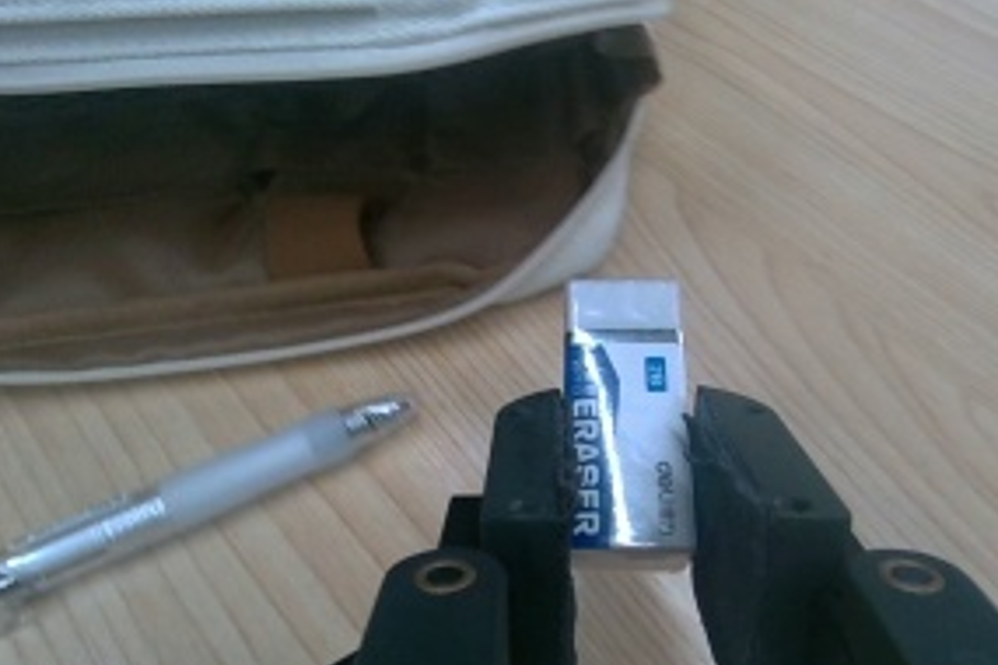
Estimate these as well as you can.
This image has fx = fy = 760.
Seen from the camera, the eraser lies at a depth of 9.1 centimetres.
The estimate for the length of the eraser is 3.5 centimetres.
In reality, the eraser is 1.3 centimetres wide.
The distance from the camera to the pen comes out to 15.1 centimetres.
